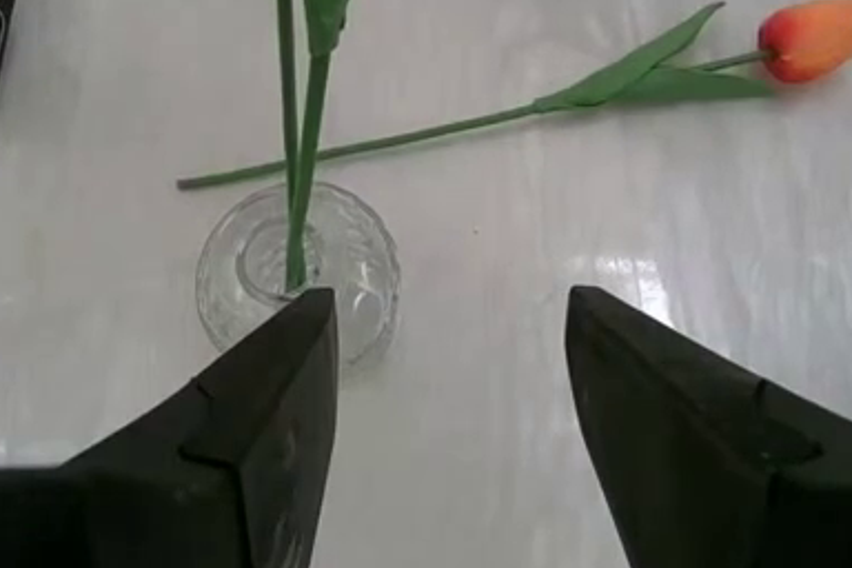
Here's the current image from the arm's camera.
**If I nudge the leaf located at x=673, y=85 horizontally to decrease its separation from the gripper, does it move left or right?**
left

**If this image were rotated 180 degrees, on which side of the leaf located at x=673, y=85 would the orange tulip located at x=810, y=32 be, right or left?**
left

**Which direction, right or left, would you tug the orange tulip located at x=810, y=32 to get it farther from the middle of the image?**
right

